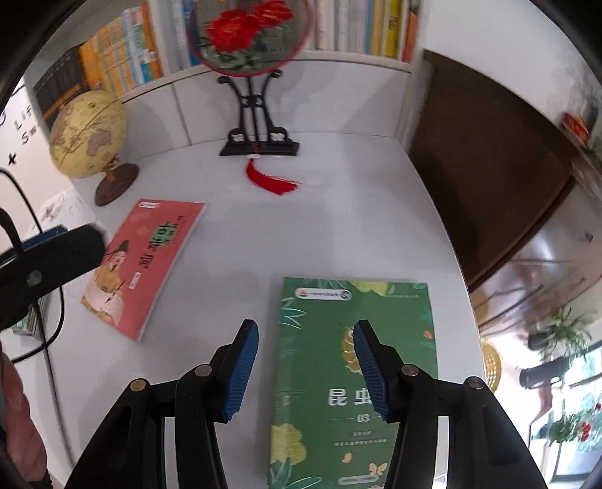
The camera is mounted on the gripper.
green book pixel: 320,357
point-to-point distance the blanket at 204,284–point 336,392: not in view
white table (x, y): 263,233
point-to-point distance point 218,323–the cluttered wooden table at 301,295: not in frame
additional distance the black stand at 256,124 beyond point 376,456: 0.201 metres
